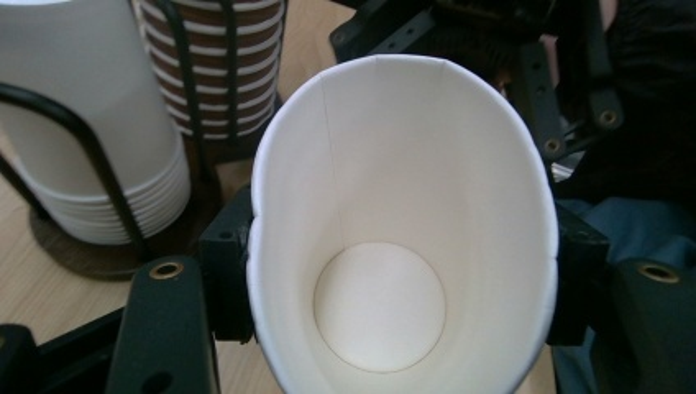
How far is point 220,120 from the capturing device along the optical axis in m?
0.25

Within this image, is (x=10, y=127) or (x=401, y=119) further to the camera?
(x=10, y=127)

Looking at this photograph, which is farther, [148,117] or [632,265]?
[148,117]

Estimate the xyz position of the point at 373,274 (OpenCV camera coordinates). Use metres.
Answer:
(0.009, 0.029, 0.132)

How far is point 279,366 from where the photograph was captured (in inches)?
2.50

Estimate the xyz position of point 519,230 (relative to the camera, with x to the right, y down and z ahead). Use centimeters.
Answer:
(3.8, 0.7, 7.9)

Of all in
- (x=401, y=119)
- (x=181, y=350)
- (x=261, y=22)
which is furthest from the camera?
(x=261, y=22)

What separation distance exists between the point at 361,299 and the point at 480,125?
0.242ft

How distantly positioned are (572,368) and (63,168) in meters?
0.29

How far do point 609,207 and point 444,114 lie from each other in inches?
11.84

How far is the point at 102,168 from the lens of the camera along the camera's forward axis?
13.7 centimetres

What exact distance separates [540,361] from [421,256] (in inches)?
6.55

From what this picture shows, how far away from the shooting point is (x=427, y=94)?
88 millimetres

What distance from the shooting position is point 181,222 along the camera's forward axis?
8.67 inches

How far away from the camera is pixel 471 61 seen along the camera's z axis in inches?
6.20

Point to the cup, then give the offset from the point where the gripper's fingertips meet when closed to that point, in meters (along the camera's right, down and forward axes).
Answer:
(402, 204), offset (0.009, -0.005, 0.005)

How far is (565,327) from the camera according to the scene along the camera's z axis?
75 millimetres

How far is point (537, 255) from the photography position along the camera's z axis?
0.07m
